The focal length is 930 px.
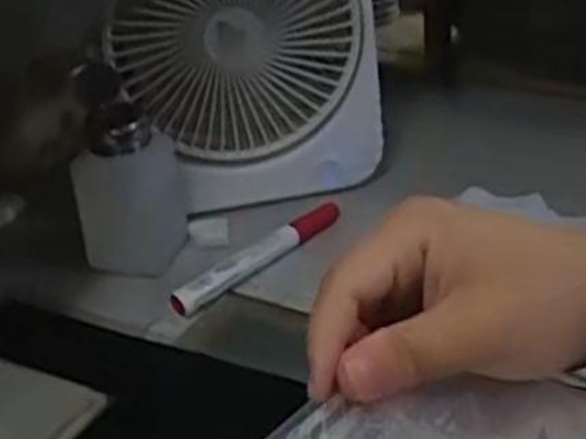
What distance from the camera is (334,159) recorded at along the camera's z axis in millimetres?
651

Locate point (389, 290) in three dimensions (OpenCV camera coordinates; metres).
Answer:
(0.035, 0.026, 0.343)

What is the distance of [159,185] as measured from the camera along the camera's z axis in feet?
1.953

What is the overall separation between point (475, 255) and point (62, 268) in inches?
13.45

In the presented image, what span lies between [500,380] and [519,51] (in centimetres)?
66.9

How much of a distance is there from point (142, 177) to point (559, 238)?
0.298m

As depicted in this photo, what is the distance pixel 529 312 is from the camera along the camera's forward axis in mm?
343

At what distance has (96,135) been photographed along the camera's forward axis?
55.2 cm

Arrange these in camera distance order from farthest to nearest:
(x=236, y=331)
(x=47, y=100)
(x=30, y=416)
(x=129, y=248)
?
(x=47, y=100) → (x=129, y=248) → (x=236, y=331) → (x=30, y=416)

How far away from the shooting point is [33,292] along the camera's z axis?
1.918ft

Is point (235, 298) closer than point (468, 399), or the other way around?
point (468, 399)

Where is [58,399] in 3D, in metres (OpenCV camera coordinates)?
(-0.121, 0.093, 0.474)

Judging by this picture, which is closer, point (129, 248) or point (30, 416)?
point (30, 416)

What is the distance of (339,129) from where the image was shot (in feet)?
2.067

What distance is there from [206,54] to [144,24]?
0.045 meters

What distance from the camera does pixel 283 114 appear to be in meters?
0.636

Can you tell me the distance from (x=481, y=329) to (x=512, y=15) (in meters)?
0.631

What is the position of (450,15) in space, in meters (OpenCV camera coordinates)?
(0.164, -0.213, 0.974)

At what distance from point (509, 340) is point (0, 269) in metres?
0.380

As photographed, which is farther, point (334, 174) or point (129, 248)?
point (334, 174)

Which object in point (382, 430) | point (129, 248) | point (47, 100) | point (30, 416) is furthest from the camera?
point (47, 100)

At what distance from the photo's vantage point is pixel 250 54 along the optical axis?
0.608m

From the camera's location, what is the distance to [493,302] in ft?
1.124
